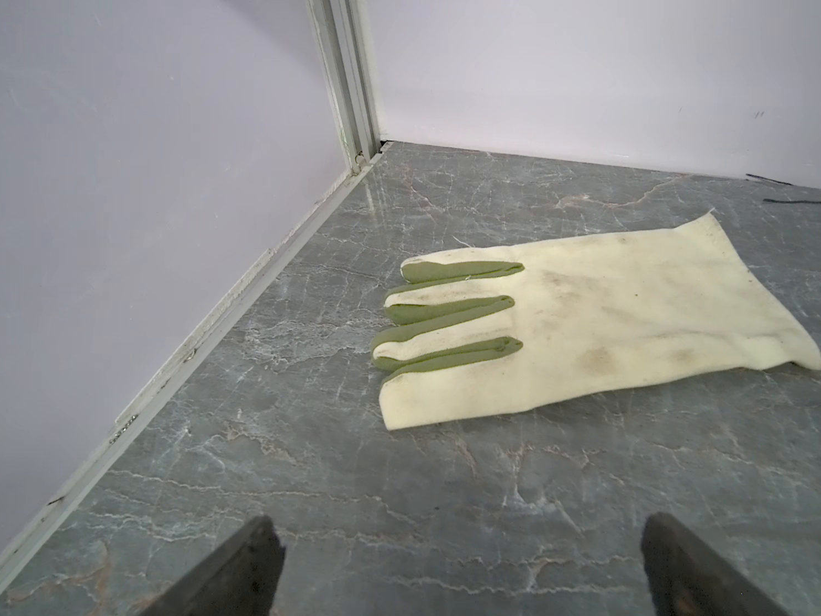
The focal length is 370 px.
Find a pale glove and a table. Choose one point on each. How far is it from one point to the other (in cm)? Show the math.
Pale glove: at (578, 321), depth ~ 23.2 cm
Table: at (435, 459), depth ~ 18.6 cm
Offset across the image ~ 11.0 cm
Depth offset = 23.2 - 18.6 = 4.6 cm
Straight-line distance = sqrt(offset across the image**2 + depth offset**2) = sqrt(11.0**2 + 4.6**2) = 11.9 cm
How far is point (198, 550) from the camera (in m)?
0.165
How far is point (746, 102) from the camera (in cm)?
33.1
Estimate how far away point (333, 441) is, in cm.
19.5
